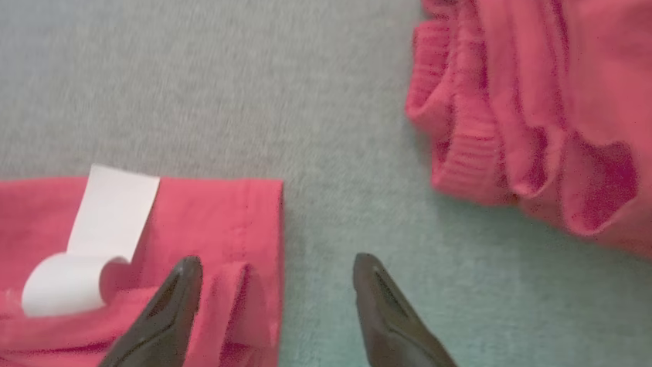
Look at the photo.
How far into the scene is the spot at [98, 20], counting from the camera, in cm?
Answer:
19.8 cm from the camera.
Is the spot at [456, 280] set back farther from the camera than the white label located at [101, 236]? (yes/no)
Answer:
Yes.
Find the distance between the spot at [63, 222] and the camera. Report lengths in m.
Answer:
It's 0.126 m away.
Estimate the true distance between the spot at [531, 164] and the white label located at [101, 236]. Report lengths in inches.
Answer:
Close to 5.7 in.
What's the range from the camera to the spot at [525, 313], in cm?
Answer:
About 14.2 cm from the camera.
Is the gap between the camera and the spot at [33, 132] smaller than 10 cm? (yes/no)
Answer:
No.
